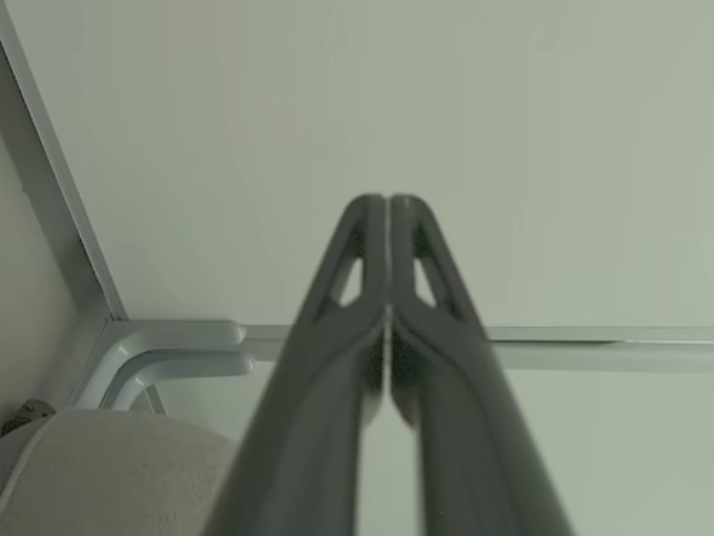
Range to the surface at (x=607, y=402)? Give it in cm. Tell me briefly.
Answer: I'd say 84.1 cm.
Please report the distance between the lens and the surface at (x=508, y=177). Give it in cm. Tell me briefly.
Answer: That's 72.4 cm.
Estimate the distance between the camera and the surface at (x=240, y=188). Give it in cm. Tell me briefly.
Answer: Somewhere near 77.4 cm.
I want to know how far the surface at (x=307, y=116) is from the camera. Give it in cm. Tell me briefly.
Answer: The camera is 71.4 cm from the surface at (x=307, y=116).
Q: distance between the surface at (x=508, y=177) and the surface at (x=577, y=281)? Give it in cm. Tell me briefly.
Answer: I'd say 15.1 cm.
